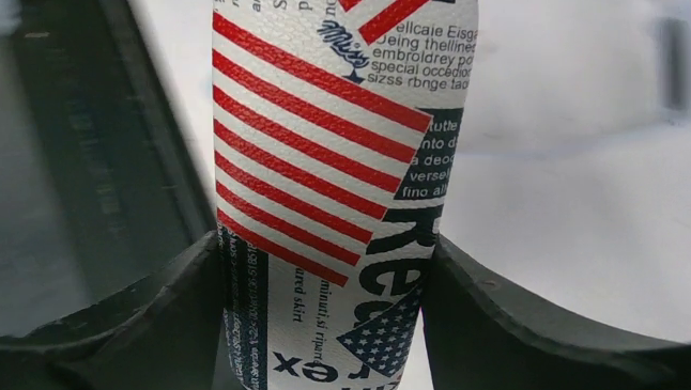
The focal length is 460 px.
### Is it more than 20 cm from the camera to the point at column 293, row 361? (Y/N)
N

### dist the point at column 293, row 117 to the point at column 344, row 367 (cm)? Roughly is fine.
7 cm

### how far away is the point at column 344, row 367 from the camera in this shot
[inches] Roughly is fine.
5 in

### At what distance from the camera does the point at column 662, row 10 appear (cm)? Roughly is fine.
28 cm

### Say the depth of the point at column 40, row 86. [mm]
427 mm

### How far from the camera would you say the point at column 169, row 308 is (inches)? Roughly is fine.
3 in

